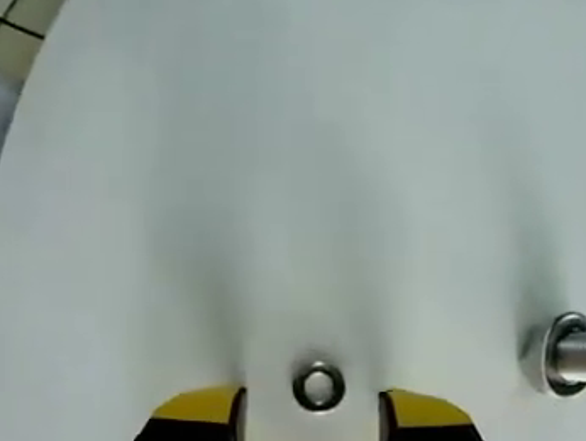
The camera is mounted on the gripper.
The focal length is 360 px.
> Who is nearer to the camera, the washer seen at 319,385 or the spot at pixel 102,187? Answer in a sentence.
Between the washer seen at 319,385 and the spot at pixel 102,187, the one closer to the camera is the washer seen at 319,385.
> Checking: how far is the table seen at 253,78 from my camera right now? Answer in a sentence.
The table seen at 253,78 appears at a camera distance of 0.164 meters.
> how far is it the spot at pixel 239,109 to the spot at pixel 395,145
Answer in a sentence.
The straight-line distance between the spot at pixel 239,109 and the spot at pixel 395,145 is 0.072 meters.
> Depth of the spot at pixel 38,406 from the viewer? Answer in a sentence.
The photo places the spot at pixel 38,406 at a depth of 0.116 meters.
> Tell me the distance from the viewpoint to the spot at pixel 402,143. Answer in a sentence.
The camera sees the spot at pixel 402,143 at a depth of 0.152 meters.
